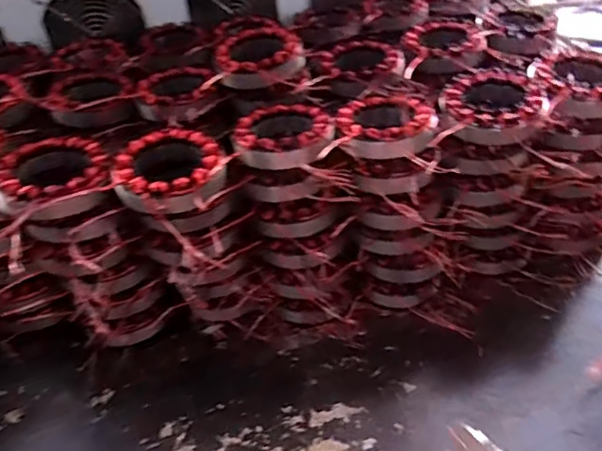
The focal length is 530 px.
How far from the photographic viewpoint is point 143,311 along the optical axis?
510 millimetres

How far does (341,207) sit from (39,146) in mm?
257

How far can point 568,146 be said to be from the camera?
1.560 ft

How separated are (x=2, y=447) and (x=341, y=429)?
0.281 m

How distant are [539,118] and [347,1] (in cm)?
36.1

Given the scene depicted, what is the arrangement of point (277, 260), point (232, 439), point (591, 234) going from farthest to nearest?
point (591, 234) > point (277, 260) > point (232, 439)

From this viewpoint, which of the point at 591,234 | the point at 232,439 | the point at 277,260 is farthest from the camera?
the point at 591,234

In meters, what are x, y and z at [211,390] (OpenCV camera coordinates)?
(-0.079, 0.147, 0.472)

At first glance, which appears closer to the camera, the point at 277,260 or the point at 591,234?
the point at 277,260

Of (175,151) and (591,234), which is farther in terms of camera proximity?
(591,234)

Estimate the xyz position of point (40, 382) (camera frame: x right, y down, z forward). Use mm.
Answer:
(-280, 169, 580)

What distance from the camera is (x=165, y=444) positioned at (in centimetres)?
43.8

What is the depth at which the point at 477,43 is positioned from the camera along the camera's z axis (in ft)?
1.806

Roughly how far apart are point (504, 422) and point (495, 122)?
0.806 feet

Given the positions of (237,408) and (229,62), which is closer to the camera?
(237,408)

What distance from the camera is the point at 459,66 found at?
54.2cm

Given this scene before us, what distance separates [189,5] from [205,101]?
21.6 centimetres

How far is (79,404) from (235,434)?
149mm

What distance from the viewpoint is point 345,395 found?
0.457 m

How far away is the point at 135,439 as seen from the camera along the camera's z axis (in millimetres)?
447

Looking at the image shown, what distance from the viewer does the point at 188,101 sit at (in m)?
0.514

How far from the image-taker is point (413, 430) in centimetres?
42.4

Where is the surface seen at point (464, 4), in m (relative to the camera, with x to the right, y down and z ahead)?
(0.208, -0.281, 0.661)
